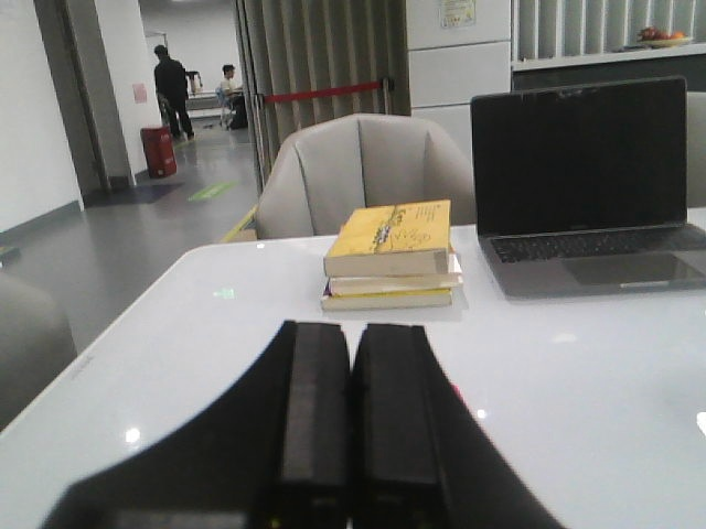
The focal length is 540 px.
| point (291, 183) / point (690, 249) distance (centimeters) | 73.4 |
| point (78, 445) z-depth (centimeters) | 44.6 |
| extra camera distance point (651, 399) compared to point (309, 413) (centimeters) | 34.6 |
| estimated 3D distance, point (309, 413) to point (78, 445) (centimeters) | 44.6 |
| distance camera to point (291, 183) (centimeters) | 114.9 |
| viewer distance to point (419, 287) (centimeters) | 63.2 |
